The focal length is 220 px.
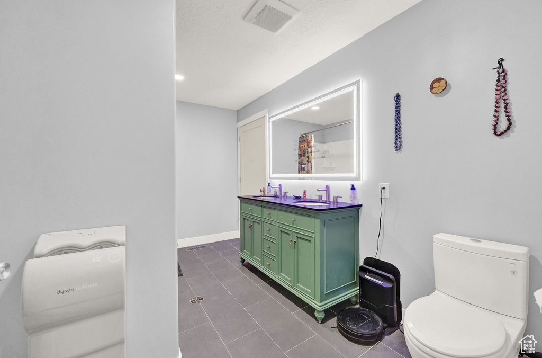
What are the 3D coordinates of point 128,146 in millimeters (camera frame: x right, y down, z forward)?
(-749, -169, 1178)

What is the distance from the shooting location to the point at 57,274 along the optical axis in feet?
2.77

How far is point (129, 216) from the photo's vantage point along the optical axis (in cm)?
118

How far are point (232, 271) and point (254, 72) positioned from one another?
2572mm

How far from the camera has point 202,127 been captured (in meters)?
4.13

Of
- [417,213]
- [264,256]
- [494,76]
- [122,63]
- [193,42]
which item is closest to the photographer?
[122,63]

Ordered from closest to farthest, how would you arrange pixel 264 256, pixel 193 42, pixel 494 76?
pixel 494 76, pixel 193 42, pixel 264 256

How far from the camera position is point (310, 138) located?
9.19 feet

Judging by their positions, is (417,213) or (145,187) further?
(417,213)

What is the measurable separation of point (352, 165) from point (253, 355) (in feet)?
5.87

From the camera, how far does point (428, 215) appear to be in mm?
1690

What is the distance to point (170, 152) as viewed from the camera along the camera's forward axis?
1.28m

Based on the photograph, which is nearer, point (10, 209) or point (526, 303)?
point (10, 209)

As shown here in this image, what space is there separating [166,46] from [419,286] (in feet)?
7.92

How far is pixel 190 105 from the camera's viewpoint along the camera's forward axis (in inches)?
158

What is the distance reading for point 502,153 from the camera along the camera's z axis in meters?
1.36

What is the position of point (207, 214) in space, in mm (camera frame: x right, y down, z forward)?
(-1194, 659, 4180)

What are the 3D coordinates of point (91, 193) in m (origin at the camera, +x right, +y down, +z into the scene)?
(-0.89, 0.07, 1.10)

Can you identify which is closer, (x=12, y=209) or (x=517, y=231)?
(x=12, y=209)

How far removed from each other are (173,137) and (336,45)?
1.93 meters

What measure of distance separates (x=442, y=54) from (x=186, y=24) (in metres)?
2.05

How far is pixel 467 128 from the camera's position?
1.49 meters

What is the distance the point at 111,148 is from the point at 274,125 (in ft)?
8.18
